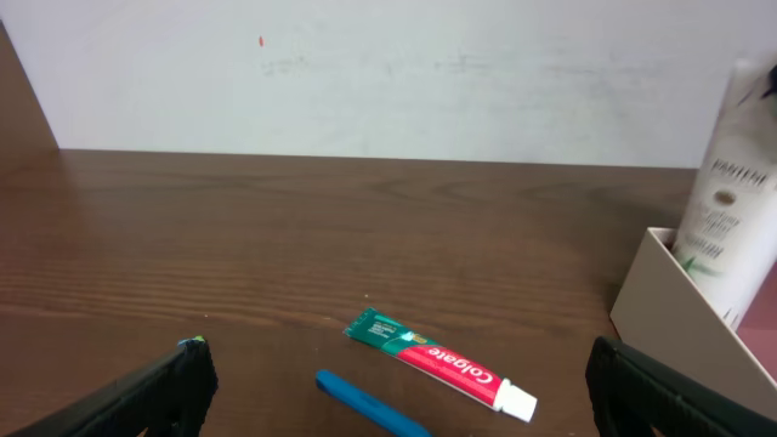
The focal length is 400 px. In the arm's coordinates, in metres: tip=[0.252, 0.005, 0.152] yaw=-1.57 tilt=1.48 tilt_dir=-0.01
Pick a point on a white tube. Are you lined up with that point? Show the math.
White tube: pixel (727, 213)
Where the gripper would land if lowered straight down: below the image
Gap right in the image ≈ 0.195 m
Gap up in the image ≈ 0.130 m
Image right, in the arm's axes = (cos(yaw), sin(yaw)) = (cos(-1.57), sin(-1.57)) = (0.001, -1.000)
Image up, in the arm's axes = (-sin(yaw), cos(yaw)) = (1.000, 0.001)
Move = gap right × image right + gap up × image up = 0.195 × (0.001, -1.000) + 0.130 × (1.000, 0.001) = (0.130, -0.195) m
Target = tip + move = (0.252, 0.005) + (0.130, -0.195) = (0.382, -0.190) m
Length of the move = √(0.130² + (-0.195)²) = 0.234 m
Lined up (within 0.02 m)? 0.234 ≥ 0.02, so no
